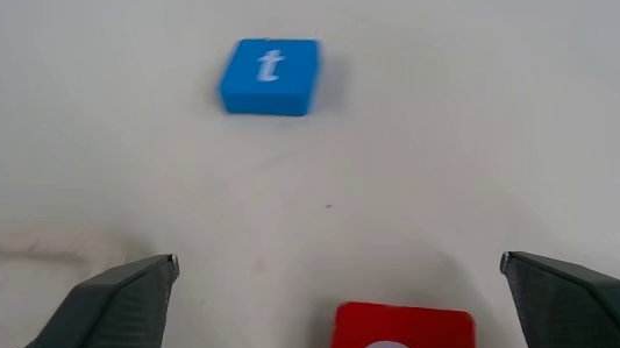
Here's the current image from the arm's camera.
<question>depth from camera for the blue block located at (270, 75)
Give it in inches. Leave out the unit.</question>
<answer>6.4</answer>
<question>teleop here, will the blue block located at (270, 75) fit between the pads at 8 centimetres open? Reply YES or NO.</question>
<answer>YES</answer>
